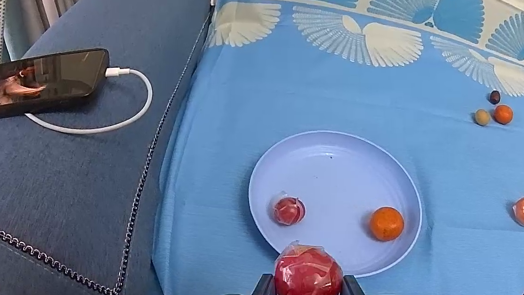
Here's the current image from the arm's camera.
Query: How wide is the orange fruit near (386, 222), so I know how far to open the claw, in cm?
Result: About 3.8 cm.
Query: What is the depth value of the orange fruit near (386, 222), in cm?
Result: About 36.3 cm.
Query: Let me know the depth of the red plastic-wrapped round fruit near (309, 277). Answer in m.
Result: About 0.139 m.
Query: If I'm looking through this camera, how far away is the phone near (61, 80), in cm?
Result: About 22.9 cm.
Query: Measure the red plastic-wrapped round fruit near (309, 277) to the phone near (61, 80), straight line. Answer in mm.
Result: About 269 mm.
